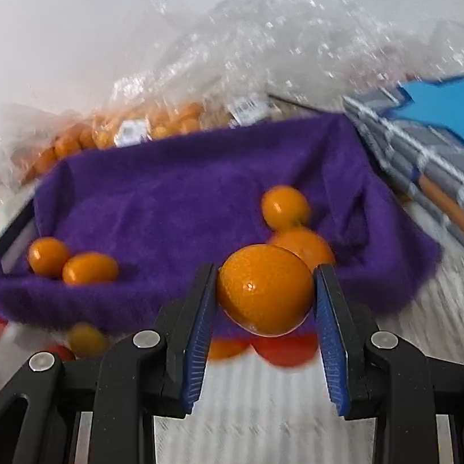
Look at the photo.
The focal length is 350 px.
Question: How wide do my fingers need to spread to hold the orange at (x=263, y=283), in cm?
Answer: I'd estimate 3.1 cm.

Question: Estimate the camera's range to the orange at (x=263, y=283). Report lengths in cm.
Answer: About 10.4 cm.

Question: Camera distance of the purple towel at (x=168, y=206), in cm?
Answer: Somewhere near 31.2 cm.

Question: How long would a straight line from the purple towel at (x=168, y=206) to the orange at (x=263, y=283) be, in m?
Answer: ~0.226 m

